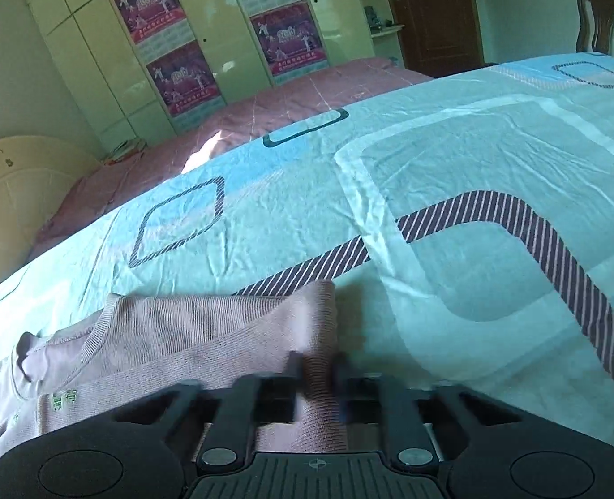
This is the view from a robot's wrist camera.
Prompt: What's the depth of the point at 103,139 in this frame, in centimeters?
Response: 207

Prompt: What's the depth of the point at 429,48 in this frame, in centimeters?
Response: 236

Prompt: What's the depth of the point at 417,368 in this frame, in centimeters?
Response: 14

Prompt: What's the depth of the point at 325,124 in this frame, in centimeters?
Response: 36

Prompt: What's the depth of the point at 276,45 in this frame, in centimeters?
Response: 190

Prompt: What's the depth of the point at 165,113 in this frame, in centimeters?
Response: 206

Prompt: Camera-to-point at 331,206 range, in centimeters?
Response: 24

